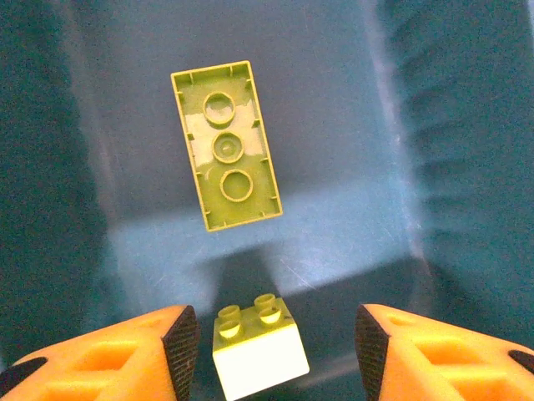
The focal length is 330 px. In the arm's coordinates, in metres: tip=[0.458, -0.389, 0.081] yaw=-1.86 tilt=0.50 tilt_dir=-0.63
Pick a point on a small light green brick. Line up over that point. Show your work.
Small light green brick: pixel (254, 346)
Going straight down, the gripper lands at: (254, 280)
Gap right in the picture ~ -0.004 m
Gap up in the picture ~ -0.017 m
Picture right, in the arm's axes = (cos(yaw), sin(yaw)) = (cos(-1.86), sin(-1.86)) = (-0.285, -0.958)
Picture up, in the arm's axes = (-sin(yaw), cos(yaw)) = (0.958, -0.285)
Move = gap right * picture right + gap up * picture up = -0.004 * (-0.285, -0.958) + (-0.017) * (0.958, -0.285) = (-0.015, 0.009) m
New position = tip + move = (0.458, -0.389) + (-0.015, 0.009) = (0.443, -0.380) m
Distance to move = sqrt((-0.015)**2 + 0.009**2) = 0.017 m
Lined up to begin with (within 0.02 m)? 0.017 < 0.02, so yes
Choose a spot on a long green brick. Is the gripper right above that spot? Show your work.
Long green brick: pixel (226, 155)
Going straight down, the gripper lands at: (254, 280)
Gap right in the picture ~ -0.013 m
Gap up in the picture ~ 0.053 m
Picture right, in the arm's axes = (cos(yaw), sin(yaw)) = (cos(-1.86), sin(-1.86)) = (-0.285, -0.958)
Picture up, in the arm's axes = (-sin(yaw), cos(yaw)) = (0.958, -0.285)
Move = gap right * picture right + gap up * picture up = -0.013 * (-0.285, -0.958) + 0.053 * (0.958, -0.285) = (0.054, -0.003) m
New position = tip + move = (0.458, -0.389) + (0.054, -0.003) = (0.512, -0.392) m
Distance to move = sqrt(0.054**2 + (-0.003)**2) = 0.054 m
Lined up (within 0.02 m)? 0.054 >= 0.02, so no
